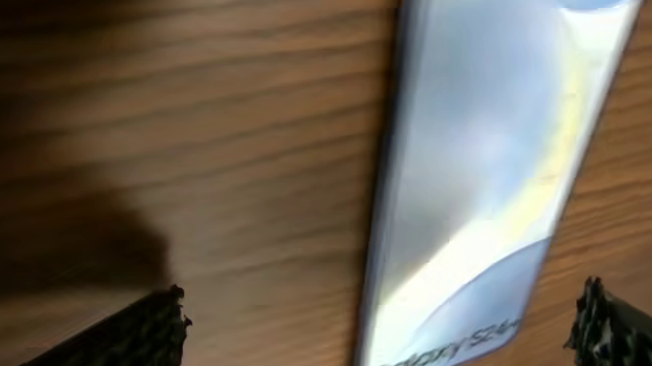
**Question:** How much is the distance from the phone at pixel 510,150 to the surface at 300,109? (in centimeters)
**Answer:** 6.6

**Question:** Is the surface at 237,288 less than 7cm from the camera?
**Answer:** no

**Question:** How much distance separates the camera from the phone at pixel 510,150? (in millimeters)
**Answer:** 123

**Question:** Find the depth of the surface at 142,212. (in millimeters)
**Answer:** 97

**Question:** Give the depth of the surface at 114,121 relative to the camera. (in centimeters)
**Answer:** 8.5

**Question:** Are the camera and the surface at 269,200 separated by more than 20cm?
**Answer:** no

